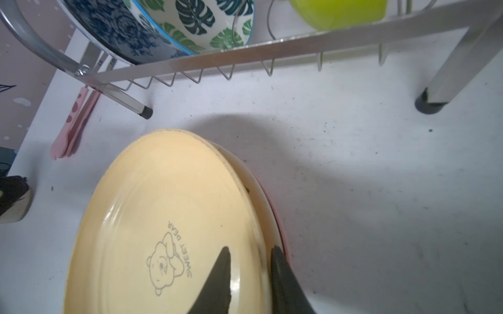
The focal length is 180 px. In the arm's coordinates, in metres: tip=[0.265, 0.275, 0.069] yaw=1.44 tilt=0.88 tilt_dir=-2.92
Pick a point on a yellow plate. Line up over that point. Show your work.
Yellow plate: pixel (170, 208)
Spot straight below the gripper: (255, 252)
Offset right in the image ≈ -0.084 m
Offset up in the image ≈ 0.026 m
Image right, in the arm's axes = (cos(yaw), sin(yaw)) = (cos(1.44), sin(1.44)) = (0.130, 0.991)
Image up, in the arm's axes = (-sin(yaw), cos(yaw)) = (-0.991, 0.130)
Move = offset right × image right + offset up × image up = -0.084 × (0.130, 0.991) + 0.026 × (-0.991, 0.130) = (-0.037, -0.080) m
Goal = tip + move = (0.265, 0.275) + (-0.037, -0.080) = (0.228, 0.195) m
Distance to move = √((-0.037)² + (-0.080)²) = 0.088 m
Lined up already (within 0.02 m)? 0.088 ≥ 0.02, so no
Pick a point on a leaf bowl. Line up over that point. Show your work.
Leaf bowl: pixel (192, 23)
Spot straight below the gripper: (255, 252)
Offset right in the image ≈ -0.052 m
Offset up in the image ≈ 0.178 m
Image right, in the arm's axes = (cos(yaw), sin(yaw)) = (cos(1.44), sin(1.44)) = (0.130, 0.991)
Image up, in the arm's axes = (-sin(yaw), cos(yaw)) = (-0.991, 0.130)
Move = offset right × image right + offset up × image up = -0.052 × (0.130, 0.991) + 0.178 × (-0.991, 0.130) = (-0.183, -0.028) m
Goal = tip + move = (0.265, 0.275) + (-0.183, -0.028) = (0.082, 0.247) m
Distance to move = √((-0.183)² + (-0.028)²) = 0.185 m
Lined up already (within 0.02 m)? 0.185 ≥ 0.02, so no
